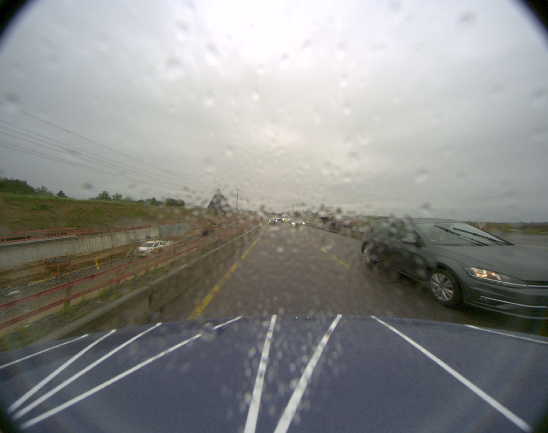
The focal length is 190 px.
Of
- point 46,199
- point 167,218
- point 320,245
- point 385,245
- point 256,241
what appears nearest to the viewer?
point 385,245

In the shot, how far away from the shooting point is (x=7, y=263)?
69.9 ft

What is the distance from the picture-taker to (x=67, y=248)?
2741cm

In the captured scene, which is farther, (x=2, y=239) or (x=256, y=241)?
(x=2, y=239)

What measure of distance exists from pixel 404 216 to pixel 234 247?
29.4 metres

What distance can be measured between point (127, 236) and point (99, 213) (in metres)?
7.76

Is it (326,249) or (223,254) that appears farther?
(326,249)

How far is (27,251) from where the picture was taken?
23056 mm

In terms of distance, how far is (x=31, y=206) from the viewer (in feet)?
97.5

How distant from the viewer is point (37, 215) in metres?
28.8

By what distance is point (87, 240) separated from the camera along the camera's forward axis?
3032 centimetres

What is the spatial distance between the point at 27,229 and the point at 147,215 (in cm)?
2614

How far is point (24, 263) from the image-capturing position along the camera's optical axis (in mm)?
22652

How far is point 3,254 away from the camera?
2114cm

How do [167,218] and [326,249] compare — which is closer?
[326,249]

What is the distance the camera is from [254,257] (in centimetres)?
798

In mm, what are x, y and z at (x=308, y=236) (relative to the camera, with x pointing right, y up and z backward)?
(2698, -1458, -15650)

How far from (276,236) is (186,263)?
9.70m

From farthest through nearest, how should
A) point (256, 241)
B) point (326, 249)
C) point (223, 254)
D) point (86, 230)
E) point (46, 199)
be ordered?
point (46, 199)
point (86, 230)
point (256, 241)
point (326, 249)
point (223, 254)

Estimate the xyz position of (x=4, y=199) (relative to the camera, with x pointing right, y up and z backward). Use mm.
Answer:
(-39133, 2825, -27856)

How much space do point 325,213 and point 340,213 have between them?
2.54 m

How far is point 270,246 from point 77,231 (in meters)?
34.6

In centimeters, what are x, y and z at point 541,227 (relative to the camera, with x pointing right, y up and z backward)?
(3216, -111, -2320)
